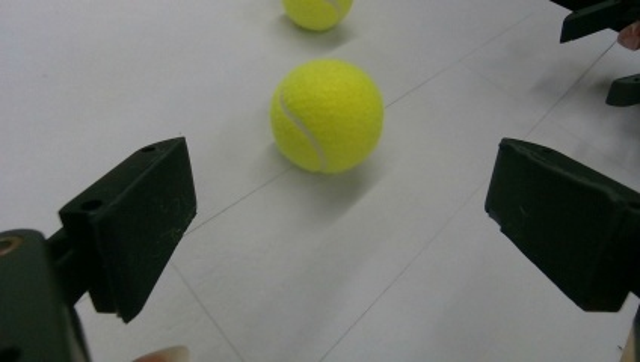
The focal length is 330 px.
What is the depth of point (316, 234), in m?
0.187
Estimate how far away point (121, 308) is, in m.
0.066
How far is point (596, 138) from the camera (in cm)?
28.4
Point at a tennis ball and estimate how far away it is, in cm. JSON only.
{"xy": [328, 109], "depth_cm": 16.4}
